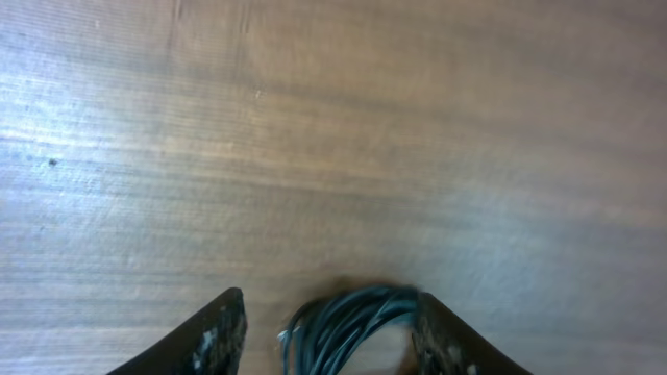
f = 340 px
Let me know the depth of point (437,343). Tell me briefly. 0.076 m from the camera.
Does point (536,189) or point (260,343) sit farther from the camera? Answer in a sentence. Point (536,189) is farther.
Compute the depth of point (498,67) in camera coordinates. Tell me briefly. 0.228 m.
Distance of point (568,121) from the lens? Tell me briefly. Roughly 0.239 m from the viewpoint.
Depth to point (539,220), please. Tell me briefly. Somewhere near 0.228 m.
